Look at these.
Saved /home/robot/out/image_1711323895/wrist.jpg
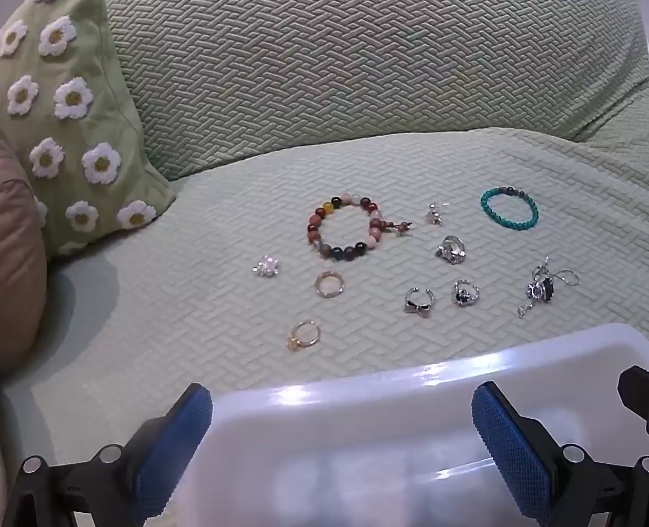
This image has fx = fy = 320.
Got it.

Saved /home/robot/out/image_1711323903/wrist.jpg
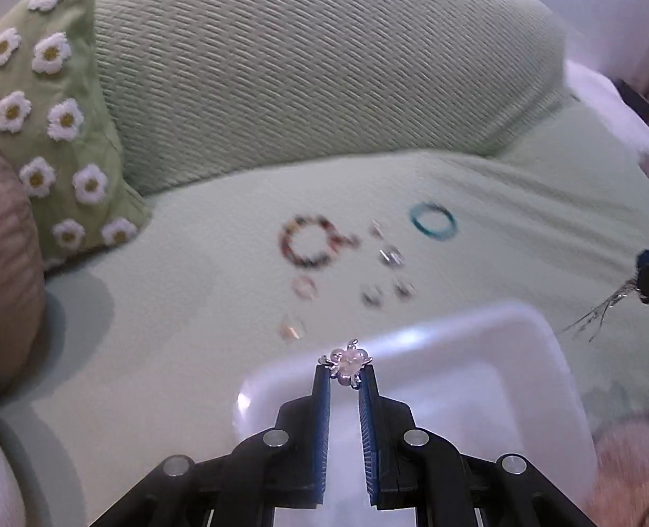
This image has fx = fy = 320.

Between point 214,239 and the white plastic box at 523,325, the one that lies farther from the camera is point 214,239.
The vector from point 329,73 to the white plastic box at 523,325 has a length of 0.38 m.
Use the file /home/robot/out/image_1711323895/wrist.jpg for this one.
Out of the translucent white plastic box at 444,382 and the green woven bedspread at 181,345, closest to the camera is the translucent white plastic box.
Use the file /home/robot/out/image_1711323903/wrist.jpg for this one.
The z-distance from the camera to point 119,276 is 0.33 m.
